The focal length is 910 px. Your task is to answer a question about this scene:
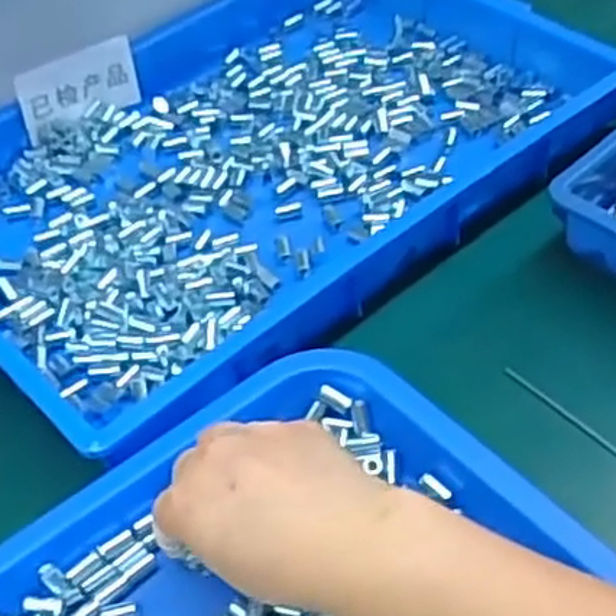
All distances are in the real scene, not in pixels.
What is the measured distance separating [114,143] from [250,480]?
1.226 feet

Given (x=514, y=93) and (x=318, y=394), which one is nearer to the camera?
(x=318, y=394)

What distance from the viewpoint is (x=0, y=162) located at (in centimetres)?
65.1

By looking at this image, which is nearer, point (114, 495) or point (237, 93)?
point (114, 495)

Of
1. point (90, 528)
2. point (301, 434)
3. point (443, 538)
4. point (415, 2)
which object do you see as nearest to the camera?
point (443, 538)

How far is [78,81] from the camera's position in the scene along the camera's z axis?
659 mm

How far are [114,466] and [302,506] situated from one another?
0.150 meters

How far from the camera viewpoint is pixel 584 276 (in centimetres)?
53.8

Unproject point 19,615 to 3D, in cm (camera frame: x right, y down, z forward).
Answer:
(-13.0, 13.8, 40.9)

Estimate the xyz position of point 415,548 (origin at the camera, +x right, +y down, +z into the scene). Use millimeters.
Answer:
(37, 83, 309)

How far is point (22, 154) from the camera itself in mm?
653

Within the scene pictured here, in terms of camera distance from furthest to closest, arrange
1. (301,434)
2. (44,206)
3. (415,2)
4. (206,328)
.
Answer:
(415,2) → (44,206) → (206,328) → (301,434)

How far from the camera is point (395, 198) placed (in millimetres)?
585

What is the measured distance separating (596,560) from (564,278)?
0.210 m

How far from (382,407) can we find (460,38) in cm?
35.6

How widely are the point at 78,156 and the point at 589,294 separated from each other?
0.353 metres

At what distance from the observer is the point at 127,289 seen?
55.1cm

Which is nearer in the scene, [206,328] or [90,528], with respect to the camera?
[90,528]

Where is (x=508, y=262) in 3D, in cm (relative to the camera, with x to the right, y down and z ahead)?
(12.1, -2.7, 54.9)

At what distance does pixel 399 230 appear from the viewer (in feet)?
1.731

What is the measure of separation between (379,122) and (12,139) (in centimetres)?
24.7

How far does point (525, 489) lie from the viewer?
40.5 cm

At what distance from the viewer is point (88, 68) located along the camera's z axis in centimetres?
66.1
